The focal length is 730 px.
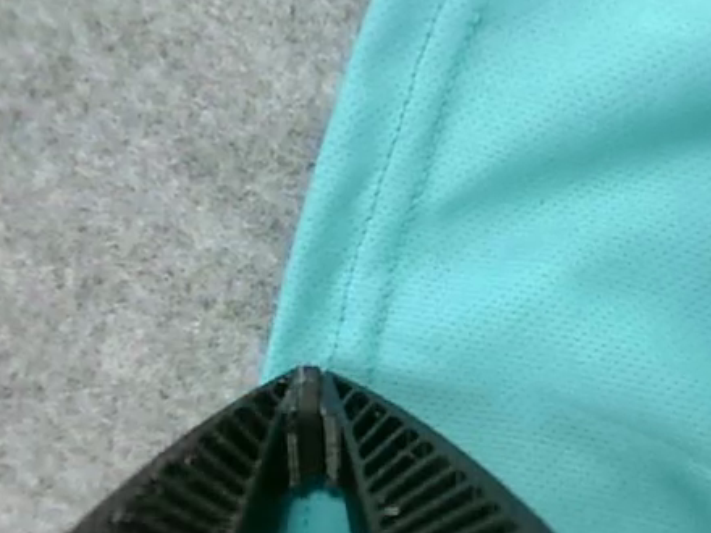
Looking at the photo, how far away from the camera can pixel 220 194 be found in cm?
13.9

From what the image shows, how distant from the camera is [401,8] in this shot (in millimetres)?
133

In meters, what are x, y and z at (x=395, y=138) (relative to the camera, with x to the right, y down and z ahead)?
(0.007, -0.023, 0.132)

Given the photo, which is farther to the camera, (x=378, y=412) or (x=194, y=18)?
(x=194, y=18)

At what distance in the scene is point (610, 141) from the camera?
0.129 metres

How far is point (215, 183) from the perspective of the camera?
0.139m

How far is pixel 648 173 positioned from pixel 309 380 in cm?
6.8

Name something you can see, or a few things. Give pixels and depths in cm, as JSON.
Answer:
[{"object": "teal shirt", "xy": [624, 205], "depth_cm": 12.8}]

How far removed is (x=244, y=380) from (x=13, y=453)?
4.5 centimetres

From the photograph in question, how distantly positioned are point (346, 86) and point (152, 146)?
0.039 meters

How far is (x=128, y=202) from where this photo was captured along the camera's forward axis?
0.140 m

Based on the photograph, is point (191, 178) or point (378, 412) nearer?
point (378, 412)

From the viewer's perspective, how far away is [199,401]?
0.448 feet

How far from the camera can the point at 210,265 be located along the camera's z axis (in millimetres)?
138

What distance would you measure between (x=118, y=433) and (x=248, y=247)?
42 mm

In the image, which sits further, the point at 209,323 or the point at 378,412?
the point at 209,323

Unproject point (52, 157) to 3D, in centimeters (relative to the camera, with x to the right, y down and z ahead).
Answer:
(-5.8, -2.1, 14.1)

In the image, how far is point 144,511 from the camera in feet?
0.303
